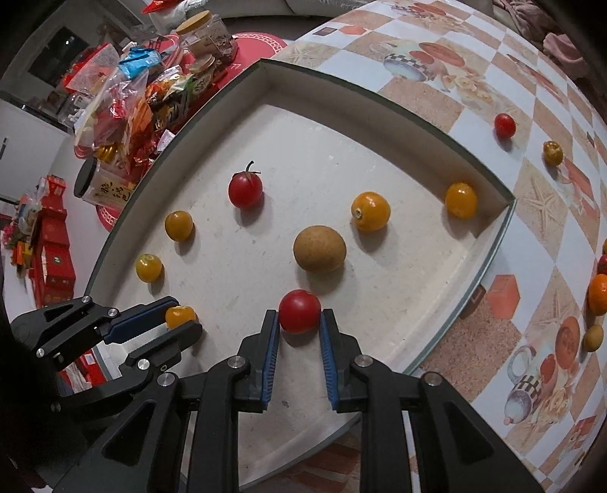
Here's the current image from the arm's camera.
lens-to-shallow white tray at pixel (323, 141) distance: 14.8 cm
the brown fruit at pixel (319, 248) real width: 2.7 cm
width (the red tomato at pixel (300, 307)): 2.2 cm
